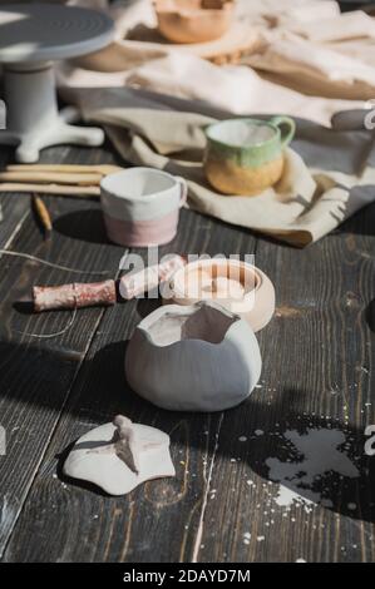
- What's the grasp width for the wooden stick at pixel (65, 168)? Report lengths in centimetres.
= 1.0
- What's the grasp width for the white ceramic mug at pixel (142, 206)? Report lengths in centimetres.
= 8.2
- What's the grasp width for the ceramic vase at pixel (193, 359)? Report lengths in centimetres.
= 11.7
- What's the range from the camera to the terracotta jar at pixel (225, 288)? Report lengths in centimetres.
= 140.1
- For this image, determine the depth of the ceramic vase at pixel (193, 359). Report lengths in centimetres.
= 125.1
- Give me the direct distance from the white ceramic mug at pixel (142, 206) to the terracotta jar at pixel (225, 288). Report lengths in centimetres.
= 16.2
